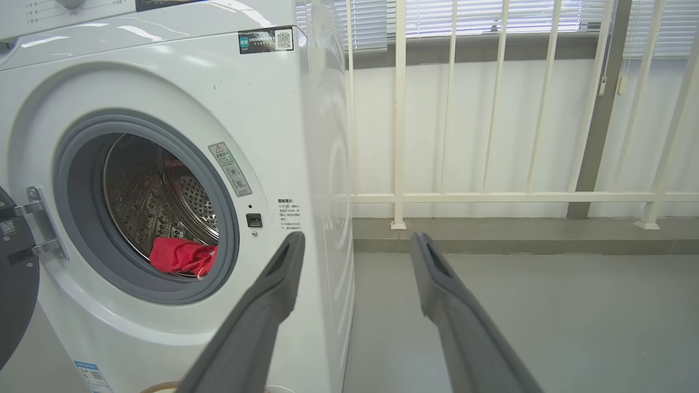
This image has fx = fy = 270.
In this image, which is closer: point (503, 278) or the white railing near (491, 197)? Going with point (503, 278).
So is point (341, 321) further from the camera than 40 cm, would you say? yes
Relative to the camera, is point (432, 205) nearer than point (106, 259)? no
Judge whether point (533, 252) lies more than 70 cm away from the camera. yes
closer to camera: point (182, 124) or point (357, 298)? I'd say point (182, 124).
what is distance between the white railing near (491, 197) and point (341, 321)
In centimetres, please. About 102.2 cm.
